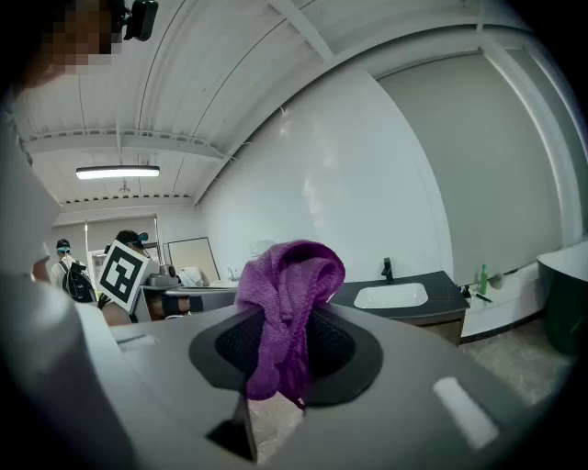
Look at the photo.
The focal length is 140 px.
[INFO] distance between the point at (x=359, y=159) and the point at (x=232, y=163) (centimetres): 209.0
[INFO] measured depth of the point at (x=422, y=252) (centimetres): 81.7
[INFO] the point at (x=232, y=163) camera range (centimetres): 218.9
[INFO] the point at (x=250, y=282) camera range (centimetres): 9.6
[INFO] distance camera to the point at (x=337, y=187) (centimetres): 117.9
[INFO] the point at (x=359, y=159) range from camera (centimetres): 102.1
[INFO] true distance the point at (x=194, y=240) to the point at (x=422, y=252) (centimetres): 422.6
